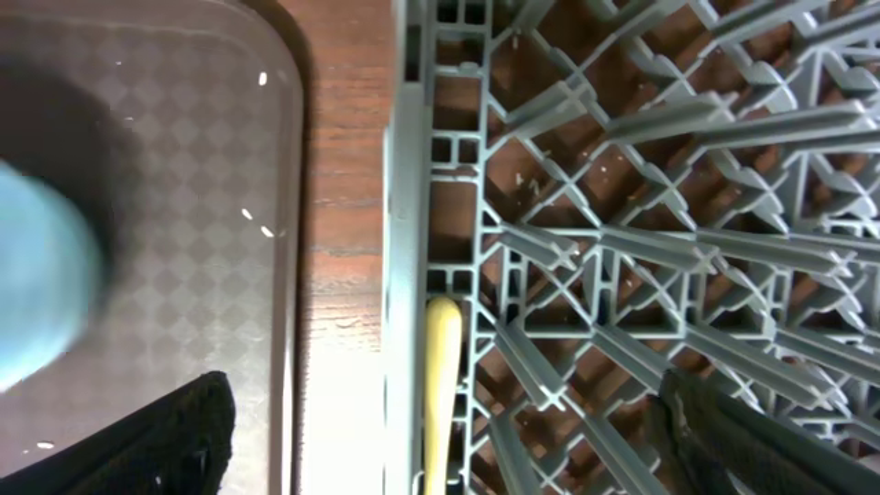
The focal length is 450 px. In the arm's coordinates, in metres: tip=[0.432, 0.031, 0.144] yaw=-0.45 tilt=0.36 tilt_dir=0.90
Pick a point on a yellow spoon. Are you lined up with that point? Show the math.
Yellow spoon: at (444, 314)
Spot straight below the gripper: (423, 339)
Offset right in the image ≈ 0.014 m
Offset up in the image ≈ -0.009 m (measured parallel to the ground, though from here the point appears above the landing spot)
Image right, in the arm's axes = (cos(yaw), sin(yaw)) = (cos(-0.45), sin(-0.45)) = (0.900, -0.435)
Image up, in the arm's axes = (-sin(yaw), cos(yaw)) = (0.435, 0.900)
Move = offset right × image right + offset up × image up = 0.014 × (0.900, -0.435) + (-0.009) × (0.435, 0.900) = (0.009, -0.014) m
New position = tip + move = (0.432, 0.031) + (0.009, -0.014) = (0.441, 0.017) m
Length of the move = √(0.009² + (-0.014)²) = 0.017 m
Lined up (within 0.02 m)? 0.017 < 0.02, so yes
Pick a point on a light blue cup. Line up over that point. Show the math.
Light blue cup: at (65, 252)
Spot straight below the gripper: (423, 339)
Offset right in the image ≈ -0.165 m
Offset up in the image ≈ 0.021 m
Image right, in the arm's axes = (cos(yaw), sin(yaw)) = (cos(-0.45), sin(-0.45)) = (0.900, -0.435)
Image up, in the arm's axes = (-sin(yaw), cos(yaw)) = (0.435, 0.900)
Move = offset right × image right + offset up × image up = -0.165 × (0.900, -0.435) + 0.021 × (0.435, 0.900) = (-0.139, 0.091) m
New position = tip + move = (0.432, 0.031) + (-0.139, 0.091) = (0.293, 0.122) m
Length of the move = √((-0.139)² + 0.091²) = 0.166 m
Lined up already (within 0.02 m)? 0.166 ≥ 0.02, so no
